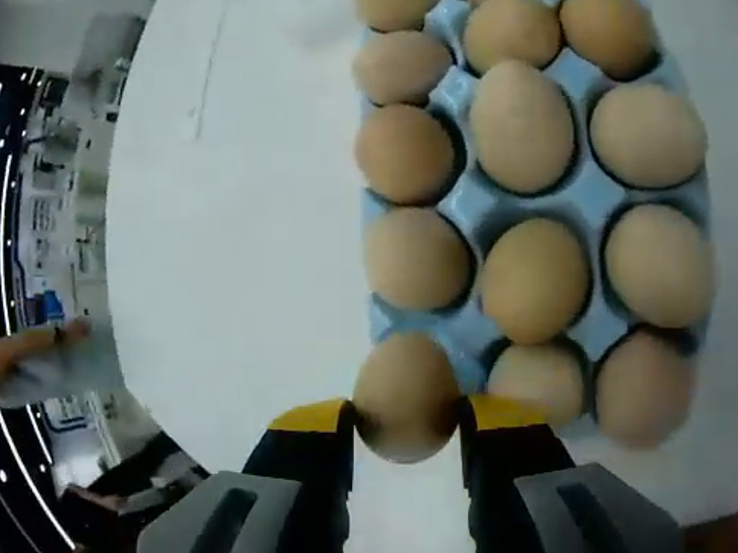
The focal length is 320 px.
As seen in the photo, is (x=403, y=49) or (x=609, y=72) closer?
(x=609, y=72)

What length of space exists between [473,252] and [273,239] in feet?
0.530

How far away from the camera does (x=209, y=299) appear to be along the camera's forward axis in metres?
0.300

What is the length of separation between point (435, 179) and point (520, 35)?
66 millimetres

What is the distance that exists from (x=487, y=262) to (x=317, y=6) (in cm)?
20.8

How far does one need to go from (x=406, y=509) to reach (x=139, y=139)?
0.673 meters

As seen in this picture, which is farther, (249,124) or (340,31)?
(249,124)

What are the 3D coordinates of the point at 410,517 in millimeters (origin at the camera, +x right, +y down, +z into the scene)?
(26, 184, 194)

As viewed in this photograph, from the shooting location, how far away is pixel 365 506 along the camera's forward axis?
0.712 ft

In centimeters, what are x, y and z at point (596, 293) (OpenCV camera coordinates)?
(7.9, 0.8, 9.3)

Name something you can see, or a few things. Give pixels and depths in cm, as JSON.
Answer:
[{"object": "round white table", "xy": [238, 214], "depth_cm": 25.9}, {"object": "blue egg tray", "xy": [593, 206], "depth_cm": 8.9}, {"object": "brown egg", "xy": [404, 395], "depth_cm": 9.8}]

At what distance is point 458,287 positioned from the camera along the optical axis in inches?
4.78

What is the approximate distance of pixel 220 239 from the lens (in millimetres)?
279

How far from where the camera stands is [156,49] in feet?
1.496

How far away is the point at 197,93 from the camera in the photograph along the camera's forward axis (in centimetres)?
31.0

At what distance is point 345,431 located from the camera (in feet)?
0.296

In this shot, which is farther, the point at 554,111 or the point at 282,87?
the point at 282,87

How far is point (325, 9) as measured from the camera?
165mm
